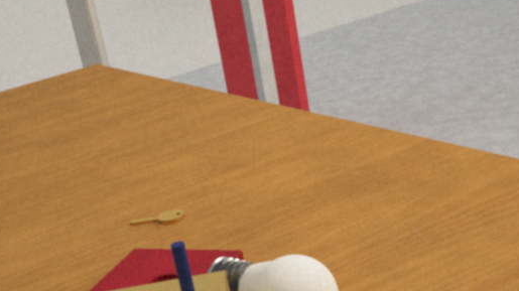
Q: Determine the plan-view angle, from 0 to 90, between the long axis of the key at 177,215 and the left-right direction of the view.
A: 10 degrees.
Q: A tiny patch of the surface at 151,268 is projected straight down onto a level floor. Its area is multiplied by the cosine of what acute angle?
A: 0 degrees.
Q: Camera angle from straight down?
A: 73 degrees.
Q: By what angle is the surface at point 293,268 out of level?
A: 20 degrees.
